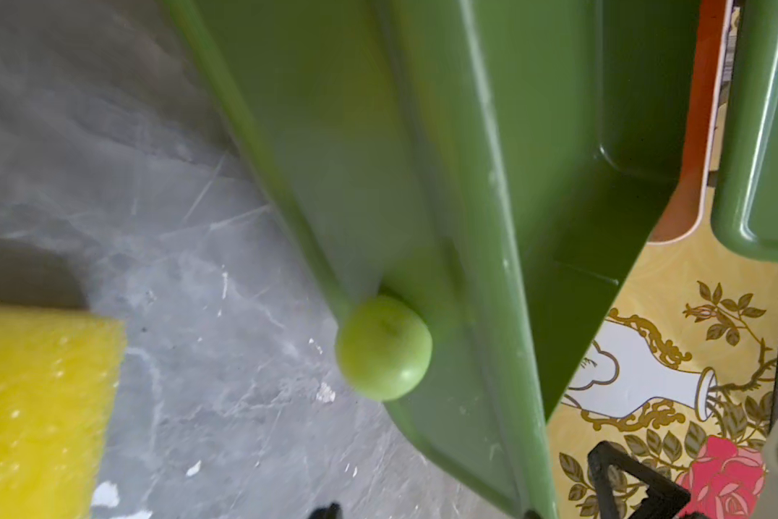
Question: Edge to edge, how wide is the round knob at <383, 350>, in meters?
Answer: 0.023 meters

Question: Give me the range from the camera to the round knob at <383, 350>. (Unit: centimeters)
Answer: 11.1 centimeters

